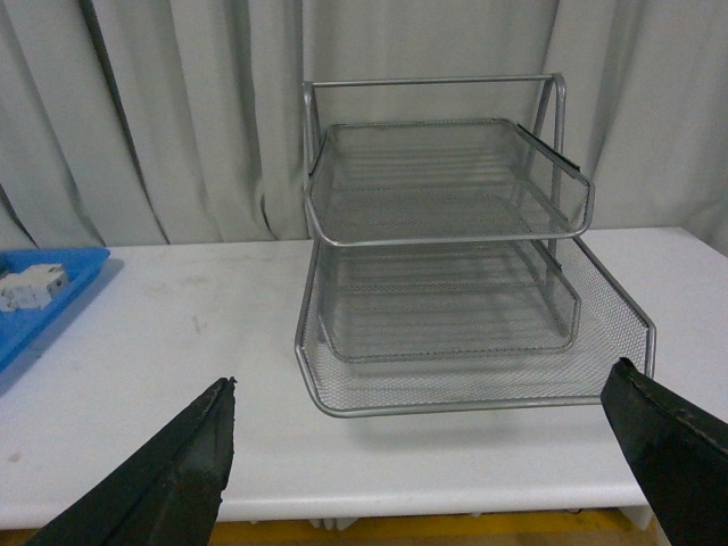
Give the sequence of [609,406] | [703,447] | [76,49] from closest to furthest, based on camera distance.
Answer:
[703,447] → [609,406] → [76,49]

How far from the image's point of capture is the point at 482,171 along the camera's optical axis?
68.9cm

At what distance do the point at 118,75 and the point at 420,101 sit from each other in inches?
15.79

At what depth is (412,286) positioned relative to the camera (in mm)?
603

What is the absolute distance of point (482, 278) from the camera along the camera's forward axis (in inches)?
24.25

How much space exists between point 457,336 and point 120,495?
0.480 meters

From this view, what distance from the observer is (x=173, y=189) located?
684 millimetres

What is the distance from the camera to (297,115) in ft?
2.114

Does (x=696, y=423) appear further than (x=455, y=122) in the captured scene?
No

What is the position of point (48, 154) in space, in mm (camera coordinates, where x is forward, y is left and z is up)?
(645, 455, 179)

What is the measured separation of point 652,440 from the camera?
8.3 cm

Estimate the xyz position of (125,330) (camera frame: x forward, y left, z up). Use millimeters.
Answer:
(547, 290, -63)

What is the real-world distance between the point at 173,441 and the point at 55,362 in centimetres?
53.4

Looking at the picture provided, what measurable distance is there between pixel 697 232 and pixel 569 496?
1.868ft

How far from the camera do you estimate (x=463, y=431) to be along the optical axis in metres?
0.408

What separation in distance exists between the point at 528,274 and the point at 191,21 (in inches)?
21.48

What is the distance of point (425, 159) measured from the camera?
2.242 feet

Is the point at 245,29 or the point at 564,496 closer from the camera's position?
the point at 564,496

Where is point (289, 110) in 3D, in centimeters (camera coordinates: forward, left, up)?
(63.8, 10.6, 23.7)

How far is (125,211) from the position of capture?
0.700 m

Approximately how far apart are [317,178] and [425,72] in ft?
0.875

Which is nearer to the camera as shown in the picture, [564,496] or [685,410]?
[685,410]

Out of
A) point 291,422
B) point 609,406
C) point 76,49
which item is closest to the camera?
point 609,406
